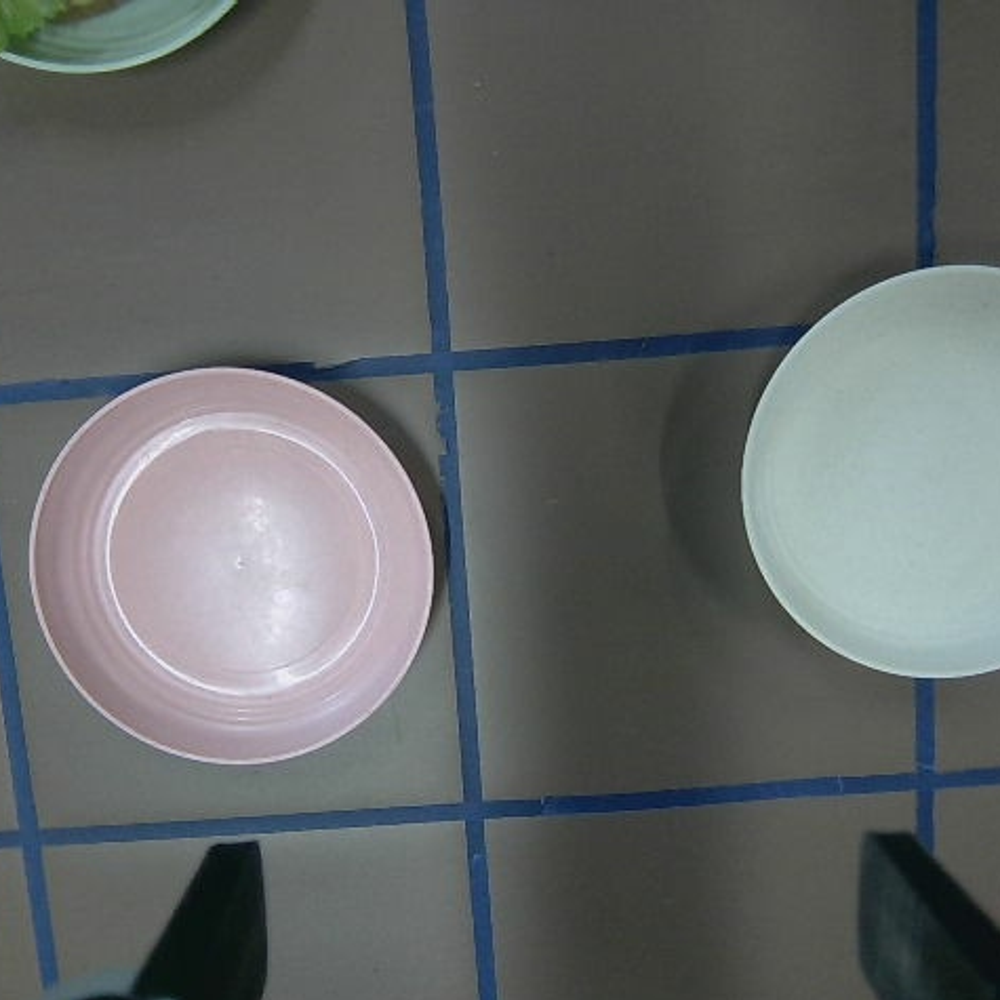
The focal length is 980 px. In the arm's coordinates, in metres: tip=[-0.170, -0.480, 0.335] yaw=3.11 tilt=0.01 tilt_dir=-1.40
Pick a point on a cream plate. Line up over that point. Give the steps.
Cream plate: pixel (942, 470)
Going straight down, the gripper lands at: (510, 550)
Error right in the picture ≈ 0.217 m
Error up in the picture ≈ 0.037 m
Picture right, in the arm's axes = (cos(yaw), sin(yaw)) = (cos(3.11), sin(3.11)) = (-1.000, 0.032)
Picture up, in the arm's axes = (-sin(yaw), cos(yaw)) = (-0.032, -1.000)
Move = error right * picture right + error up * picture up = 0.217 * (-1.000, 0.032) + 0.037 * (-0.032, -1.000) = (-0.218, -0.030) m
Goal = tip + move = (-0.170, -0.480) + (-0.218, -0.030) = (-0.388, -0.510) m
Length of the move = sqrt((-0.218)^2 + (-0.030)^2) = 0.220 m
Lined up before the move (within 0.02 m)? 0.220 >= 0.02, so no
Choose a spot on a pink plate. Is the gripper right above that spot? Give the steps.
Pink plate: pixel (232, 565)
Going straight down, the gripper lands at: (510, 550)
Error right in the picture ≈ -0.145 m
Error up in the picture ≈ -0.004 m
Picture right, in the arm's axes = (cos(yaw), sin(yaw)) = (cos(3.11), sin(3.11)) = (-1.000, 0.032)
Picture up, in the arm's axes = (-sin(yaw), cos(yaw)) = (-0.032, -1.000)
Move = error right * picture right + error up * picture up = -0.145 * (-1.000, 0.032) + (-0.004) * (-0.032, -1.000) = (0.145, -0.001) m
Goal = tip + move = (-0.170, -0.480) + (0.145, -0.001) = (-0.025, -0.481) m
Length of the move = sqrt(0.145^2 + (-0.001)^2) = 0.145 m
Lined up (within 0.02 m)? 0.145 >= 0.02, so no
